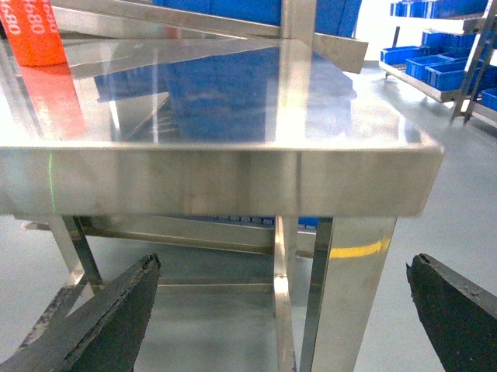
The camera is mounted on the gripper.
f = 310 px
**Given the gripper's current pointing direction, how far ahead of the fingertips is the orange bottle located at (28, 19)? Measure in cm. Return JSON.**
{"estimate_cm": 31.5}

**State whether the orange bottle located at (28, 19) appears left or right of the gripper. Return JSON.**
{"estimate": "left"}

